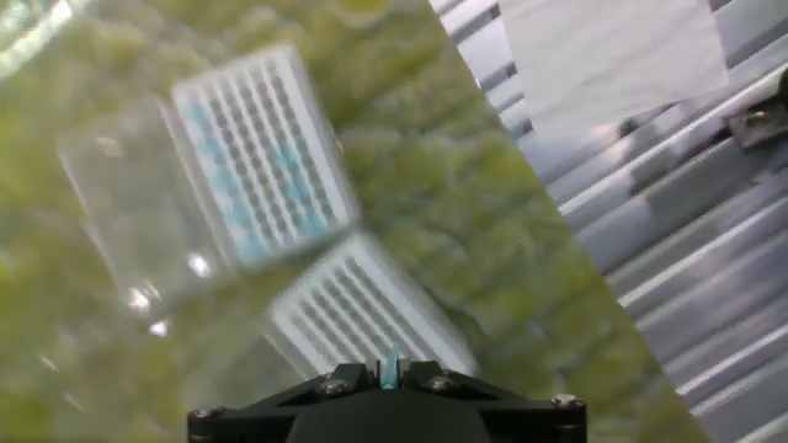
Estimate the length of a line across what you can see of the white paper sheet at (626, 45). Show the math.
True size ≈ 14.2 cm
Edges: (517, 70), (716, 26)
Apparent size = √((716 − 517)² + (70 − 26)²) = 204 px
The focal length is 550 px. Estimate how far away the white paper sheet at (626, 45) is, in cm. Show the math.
Distance from the camera = focal length × true size / apparent size = 550 × 14.2 / 204 = 38.3 cm
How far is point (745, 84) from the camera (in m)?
0.400
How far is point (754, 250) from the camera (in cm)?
41.0
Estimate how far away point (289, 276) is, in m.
0.446
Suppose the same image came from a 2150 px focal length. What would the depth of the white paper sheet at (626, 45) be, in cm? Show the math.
Distance from the camera = focal length × true size / apparent size = 2150 × 14.2 / 204 = 149.7 cm
